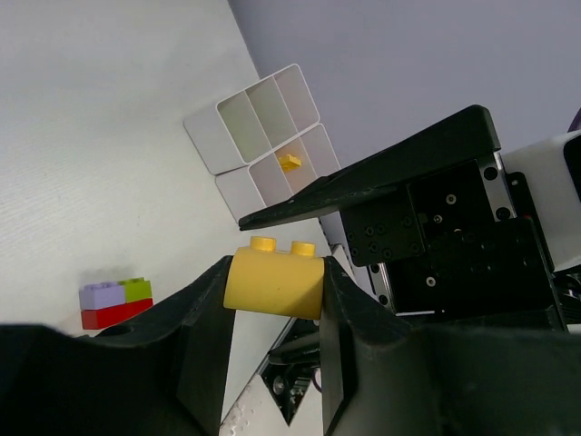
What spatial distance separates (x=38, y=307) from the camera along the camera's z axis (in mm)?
327

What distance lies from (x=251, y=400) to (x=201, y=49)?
551 millimetres

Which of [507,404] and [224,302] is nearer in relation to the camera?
[507,404]

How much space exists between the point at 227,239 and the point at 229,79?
10.99 inches

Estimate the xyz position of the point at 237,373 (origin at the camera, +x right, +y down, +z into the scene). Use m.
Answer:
(-0.073, 0.221, 0.520)

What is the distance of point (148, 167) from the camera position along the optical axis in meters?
0.45

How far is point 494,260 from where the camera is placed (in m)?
0.16

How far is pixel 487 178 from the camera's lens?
0.541 ft

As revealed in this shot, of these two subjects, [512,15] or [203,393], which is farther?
[512,15]

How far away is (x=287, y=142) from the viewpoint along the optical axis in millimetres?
536

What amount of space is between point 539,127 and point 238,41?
53.7 centimetres

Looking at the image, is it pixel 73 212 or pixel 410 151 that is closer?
pixel 410 151

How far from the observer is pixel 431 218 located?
0.620 ft

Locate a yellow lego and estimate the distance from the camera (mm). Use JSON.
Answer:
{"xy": [272, 281], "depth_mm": 119}

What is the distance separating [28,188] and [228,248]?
0.27m

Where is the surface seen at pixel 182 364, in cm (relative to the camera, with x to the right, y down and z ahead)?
(-2.1, 2.8, 7.0)

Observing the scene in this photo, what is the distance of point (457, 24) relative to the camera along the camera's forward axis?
55.4cm

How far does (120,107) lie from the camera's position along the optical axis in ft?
1.41
